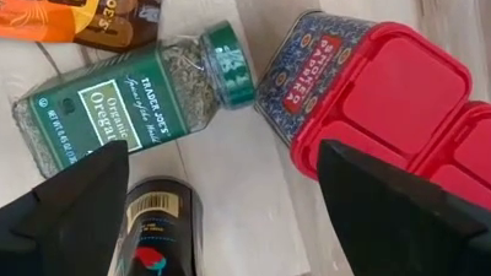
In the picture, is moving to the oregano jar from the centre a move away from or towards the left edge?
Towards.
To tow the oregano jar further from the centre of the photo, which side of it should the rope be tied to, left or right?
Left.
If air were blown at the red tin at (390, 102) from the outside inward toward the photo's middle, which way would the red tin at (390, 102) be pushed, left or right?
Left.
